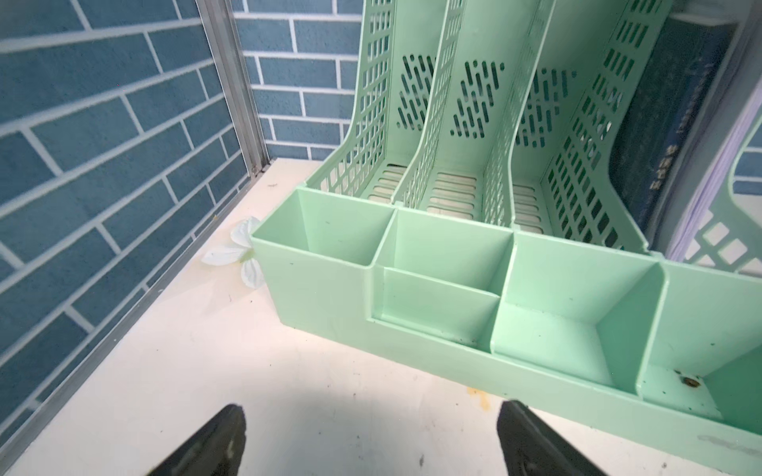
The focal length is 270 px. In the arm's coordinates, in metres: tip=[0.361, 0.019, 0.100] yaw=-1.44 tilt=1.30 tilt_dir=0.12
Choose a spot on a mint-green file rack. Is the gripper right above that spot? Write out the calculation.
Mint-green file rack: at (453, 268)
Where the gripper would land: (369, 469)
Error right in the image ≈ 0.064 m
Error up in the image ≈ 0.112 m
Image right, in the arm's axes = (cos(yaw), sin(yaw)) = (cos(-1.44), sin(-1.44)) = (0.130, -0.991)
Image up, in the arm's axes = (-sin(yaw), cos(yaw)) = (0.991, 0.130)
Move = error right * image right + error up * image up = 0.064 * (0.130, -0.991) + 0.112 * (0.991, 0.130) = (0.119, -0.049) m
Target = tip + move = (0.361, 0.019) + (0.119, -0.049) = (0.480, -0.030) m
Distance to move = sqrt(0.119^2 + (-0.049)^2) = 0.129 m
Lined up (within 0.02 m)? 0.129 >= 0.02, so no
